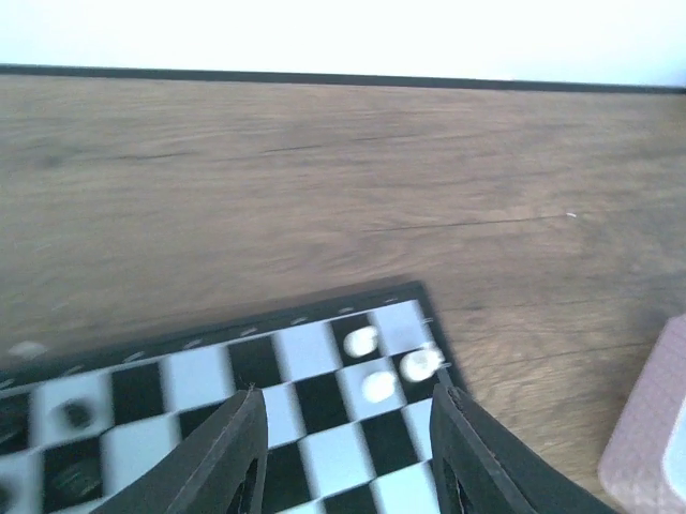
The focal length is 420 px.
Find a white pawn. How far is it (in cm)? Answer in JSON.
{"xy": [360, 342], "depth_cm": 26.0}
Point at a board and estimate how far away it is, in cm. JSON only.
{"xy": [346, 454], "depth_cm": 23.2}
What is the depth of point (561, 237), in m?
0.368
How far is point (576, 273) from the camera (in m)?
0.351
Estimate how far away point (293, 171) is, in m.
0.346
